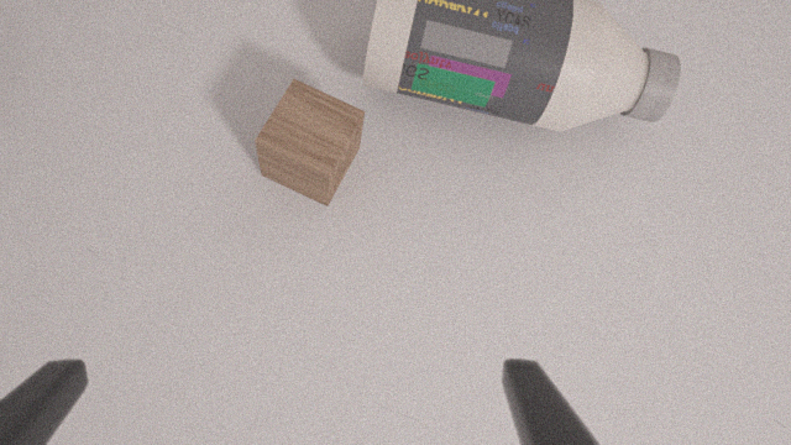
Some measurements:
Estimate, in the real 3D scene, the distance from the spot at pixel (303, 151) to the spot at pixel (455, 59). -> 70 mm.
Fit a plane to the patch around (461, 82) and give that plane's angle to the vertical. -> 17 deg.
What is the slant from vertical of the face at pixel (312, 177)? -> 0 deg.
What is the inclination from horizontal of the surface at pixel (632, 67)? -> 36 deg.
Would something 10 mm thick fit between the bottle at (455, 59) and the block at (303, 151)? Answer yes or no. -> Yes.
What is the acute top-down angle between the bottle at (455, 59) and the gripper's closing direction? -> 12 deg.
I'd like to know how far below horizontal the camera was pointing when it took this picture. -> 68 deg.
